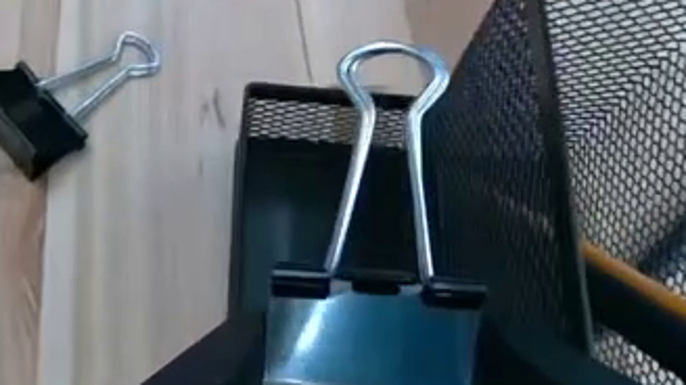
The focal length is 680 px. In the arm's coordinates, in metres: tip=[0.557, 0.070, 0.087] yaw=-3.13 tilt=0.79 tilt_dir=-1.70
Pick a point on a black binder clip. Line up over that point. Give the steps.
Black binder clip: at (377, 335)
Going straight down, the gripper lands at: (380, 334)
Error right in the picture ≈ -0.002 m
Error up in the picture ≈ -0.002 m
Picture right, in the arm's axes = (cos(yaw), sin(yaw)) = (cos(-3.13), sin(-3.13)) = (-1.000, -0.012)
Picture up, in the arm's axes = (-sin(yaw), cos(yaw)) = (0.012, -1.000)
Move = error right × picture right + error up × picture up = -0.002 × (-1.000, -0.012) + (-0.002) × (0.012, -1.000) = (0.002, 0.002) m
Goal = tip + move = (0.557, 0.070) + (0.002, 0.002) = (0.559, 0.072) m
Length of the move = √(0.002² + 0.002²) = 0.003 m
Lined up already (within 0.02 m)? 0.003 < 0.02, so yes
